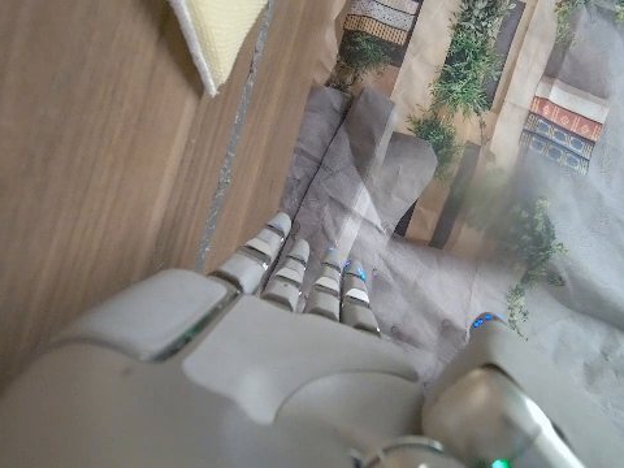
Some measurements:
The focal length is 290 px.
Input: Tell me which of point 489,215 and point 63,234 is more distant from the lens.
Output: point 489,215
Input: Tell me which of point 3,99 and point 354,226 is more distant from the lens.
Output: point 354,226
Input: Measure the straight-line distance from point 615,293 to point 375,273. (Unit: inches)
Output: approximately 18.1 in
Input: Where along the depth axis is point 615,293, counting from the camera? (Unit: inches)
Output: approximately 18.9 in
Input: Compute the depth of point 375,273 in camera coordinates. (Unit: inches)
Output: approximately 20.7 in
